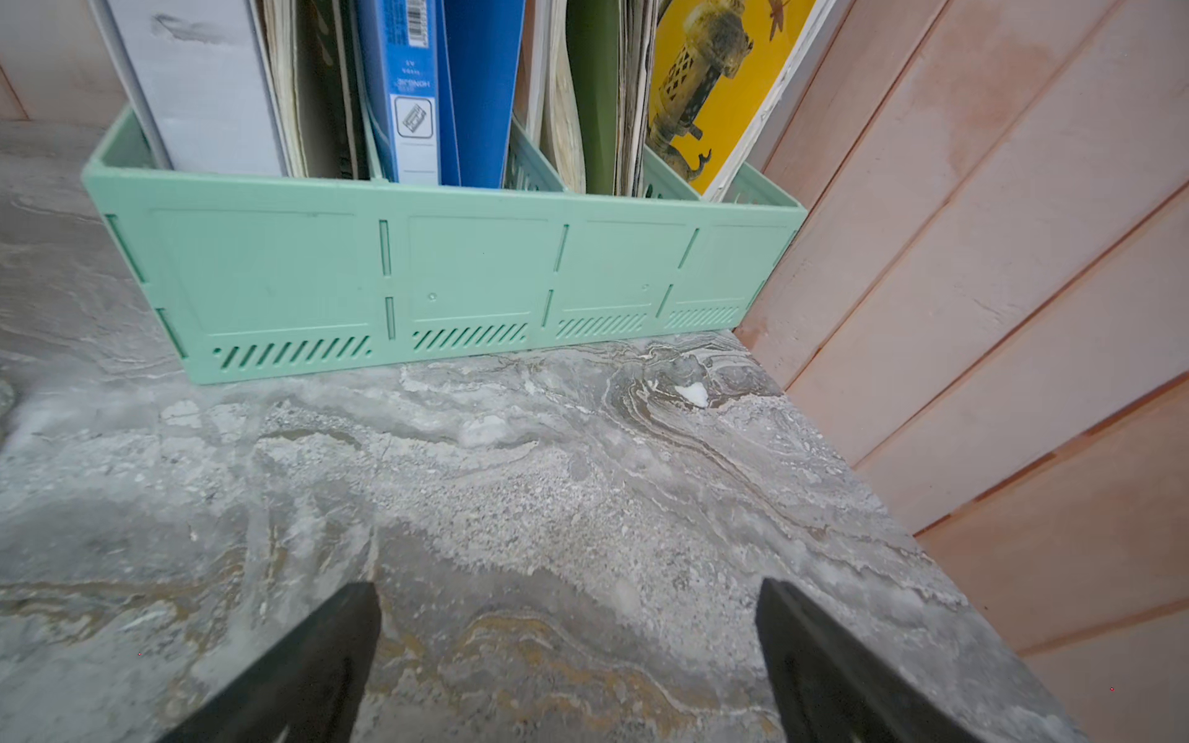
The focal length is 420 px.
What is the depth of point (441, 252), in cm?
18.4
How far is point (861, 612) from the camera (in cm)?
19.1
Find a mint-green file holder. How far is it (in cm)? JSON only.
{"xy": [291, 274], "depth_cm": 16.8}
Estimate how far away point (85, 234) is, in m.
0.236
